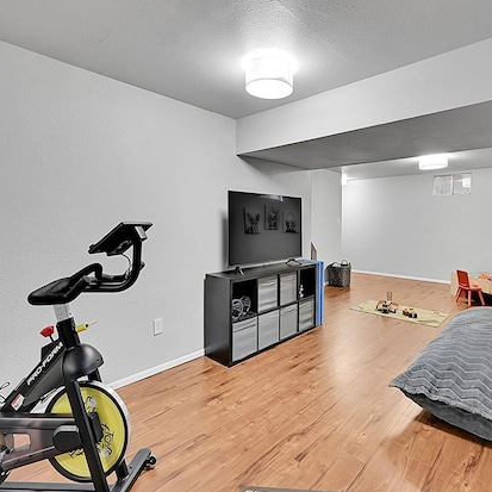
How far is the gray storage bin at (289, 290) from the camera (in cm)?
364.5
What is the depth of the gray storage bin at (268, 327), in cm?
337.5
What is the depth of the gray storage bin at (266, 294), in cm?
339.1
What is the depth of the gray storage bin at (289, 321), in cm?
363.9
